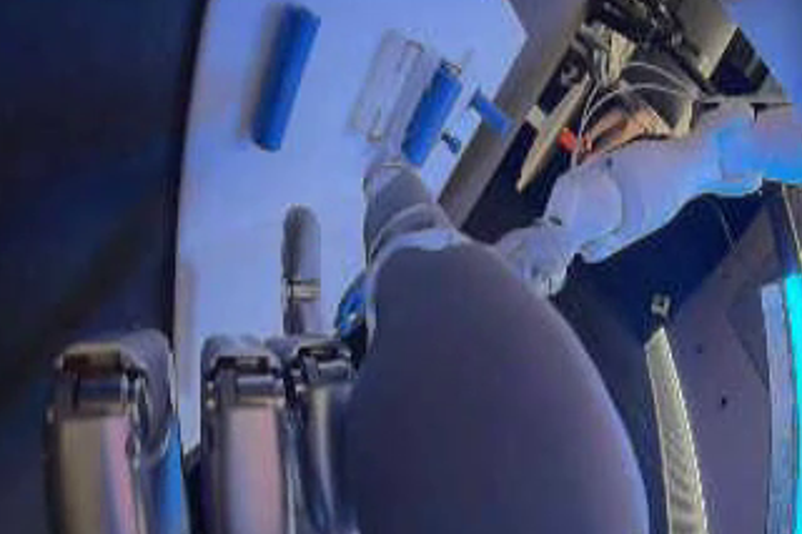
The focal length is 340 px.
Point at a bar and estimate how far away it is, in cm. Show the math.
Location: (289, 76)
Opposite edges: (261, 145), (303, 11)
Size in the image = √((303 − 261)² + (145 − 11)²) = 140 px
Physical size ≈ 4.9 cm
Depth = focal length × physical size ÷ size in the image = 340 × 4.9 ÷ 140 = 11.9 cm
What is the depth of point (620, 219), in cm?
39.4
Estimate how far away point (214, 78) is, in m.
0.11
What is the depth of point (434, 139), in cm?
23.4
